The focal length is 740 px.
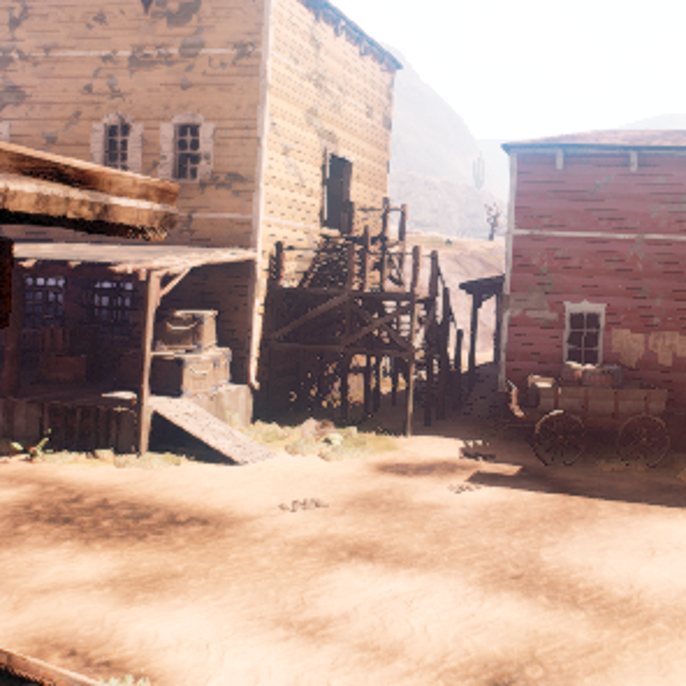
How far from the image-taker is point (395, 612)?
27.6ft

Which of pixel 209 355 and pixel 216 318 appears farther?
pixel 216 318

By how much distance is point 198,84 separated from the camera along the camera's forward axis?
62.0 ft

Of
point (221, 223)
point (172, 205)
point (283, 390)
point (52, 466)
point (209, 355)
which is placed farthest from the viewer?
point (283, 390)

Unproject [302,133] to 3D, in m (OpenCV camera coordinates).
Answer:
(-0.95, -5.57, 19.88)

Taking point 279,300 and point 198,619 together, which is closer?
point 198,619

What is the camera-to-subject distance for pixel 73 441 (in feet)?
52.1

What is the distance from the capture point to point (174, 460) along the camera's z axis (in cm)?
1492

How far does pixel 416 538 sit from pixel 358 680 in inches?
151

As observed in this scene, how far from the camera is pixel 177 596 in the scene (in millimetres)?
9057

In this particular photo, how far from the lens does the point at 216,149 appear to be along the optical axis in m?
18.8

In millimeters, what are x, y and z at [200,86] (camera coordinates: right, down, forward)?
(-3328, -6316, 18892)

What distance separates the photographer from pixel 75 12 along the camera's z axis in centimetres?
2031

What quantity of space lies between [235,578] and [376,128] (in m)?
17.8

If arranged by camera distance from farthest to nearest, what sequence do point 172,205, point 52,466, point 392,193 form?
point 392,193
point 52,466
point 172,205

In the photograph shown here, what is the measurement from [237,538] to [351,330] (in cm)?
843

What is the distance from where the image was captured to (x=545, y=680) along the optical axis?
6895mm

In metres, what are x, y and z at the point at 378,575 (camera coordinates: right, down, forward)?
(0.52, 2.84, 9.48)

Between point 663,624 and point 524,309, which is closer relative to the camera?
point 663,624

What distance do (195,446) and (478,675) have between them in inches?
400

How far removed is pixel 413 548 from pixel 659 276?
9.73 metres

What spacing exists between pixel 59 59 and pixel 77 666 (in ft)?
56.5

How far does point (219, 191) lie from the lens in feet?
61.8
